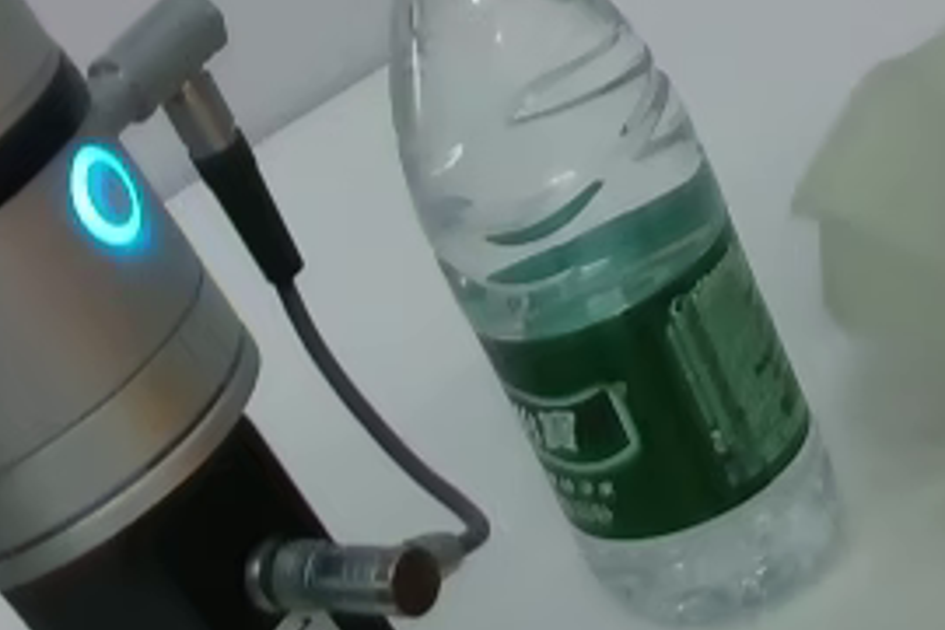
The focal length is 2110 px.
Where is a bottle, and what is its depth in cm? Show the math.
Location: (558, 173)
Edges: (442, 271), (706, 158)
Size in pixels = √((706 − 442)² + (271 − 158)²) = 287 px
Physical size ≈ 5.9 cm
Depth = focal length × physical size ÷ size in pixels = 2110 × 5.9 ÷ 287 = 43.4 cm
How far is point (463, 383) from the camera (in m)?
0.627
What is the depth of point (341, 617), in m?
0.301
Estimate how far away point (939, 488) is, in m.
0.482
